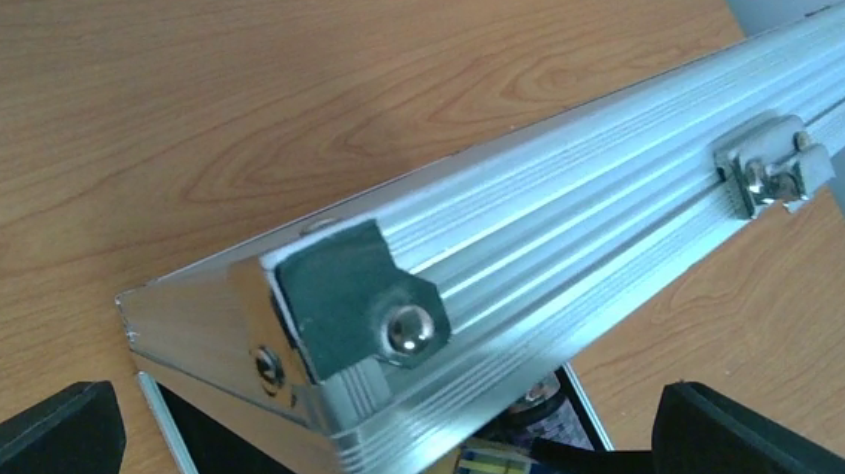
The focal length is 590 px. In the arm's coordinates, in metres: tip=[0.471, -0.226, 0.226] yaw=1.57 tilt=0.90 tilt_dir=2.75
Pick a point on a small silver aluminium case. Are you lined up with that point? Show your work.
Small silver aluminium case: at (356, 337)
Going straight down, the gripper lands at: (387, 417)
Offset right in the picture: about -0.018 m
Offset up in the picture: about 0.008 m
Picture right, in the arm's axes = (cos(yaw), sin(yaw)) = (cos(1.57), sin(1.57)) = (0.001, 1.000)
Picture up, in the arm's axes = (-sin(yaw), cos(yaw)) = (-1.000, 0.001)
Move = offset right * picture right + offset up * picture up = -0.018 * (0.001, 1.000) + 0.008 * (-1.000, 0.001) = (-0.008, -0.018) m
Goal = tip + move = (0.471, -0.226) + (-0.008, -0.018) = (0.463, -0.244) m
Length of the move = sqrt((-0.008)^2 + (-0.018)^2) = 0.01970 m
Lined up (within 0.02 m)? 0.01970 < 0.02, so yes
